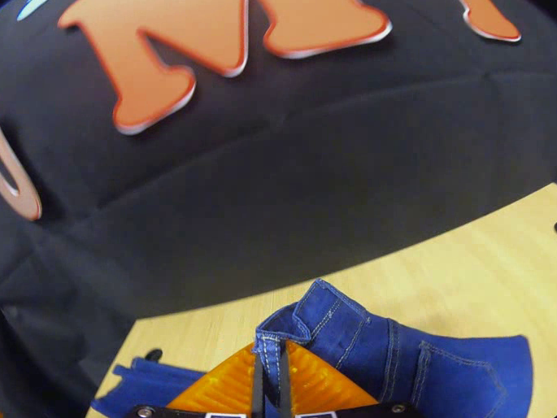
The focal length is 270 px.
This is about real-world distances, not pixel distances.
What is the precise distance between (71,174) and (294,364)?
43.8 cm

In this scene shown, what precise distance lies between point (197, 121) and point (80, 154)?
7.88 inches

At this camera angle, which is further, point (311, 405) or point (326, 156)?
point (326, 156)

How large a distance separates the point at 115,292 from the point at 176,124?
462 millimetres

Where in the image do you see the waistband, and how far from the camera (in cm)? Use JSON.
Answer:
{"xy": [279, 334], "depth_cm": 13.5}

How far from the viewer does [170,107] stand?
0.934 feet

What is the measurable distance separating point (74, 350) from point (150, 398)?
461 mm

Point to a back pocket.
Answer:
(459, 386)

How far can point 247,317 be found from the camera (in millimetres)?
464

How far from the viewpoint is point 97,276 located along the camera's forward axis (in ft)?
1.510

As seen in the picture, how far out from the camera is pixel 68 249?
41.1 cm

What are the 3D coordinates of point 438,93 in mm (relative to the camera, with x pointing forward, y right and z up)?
(283, 227, 192)

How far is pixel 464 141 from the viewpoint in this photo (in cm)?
32.3

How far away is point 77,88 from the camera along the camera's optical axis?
0.804 feet

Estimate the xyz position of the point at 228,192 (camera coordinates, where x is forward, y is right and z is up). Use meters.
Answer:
(0.364, -0.071, 0.027)

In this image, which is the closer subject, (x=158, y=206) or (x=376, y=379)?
(x=376, y=379)

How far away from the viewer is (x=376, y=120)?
31.1cm

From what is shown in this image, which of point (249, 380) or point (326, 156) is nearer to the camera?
point (249, 380)

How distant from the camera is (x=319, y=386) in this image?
8.3cm
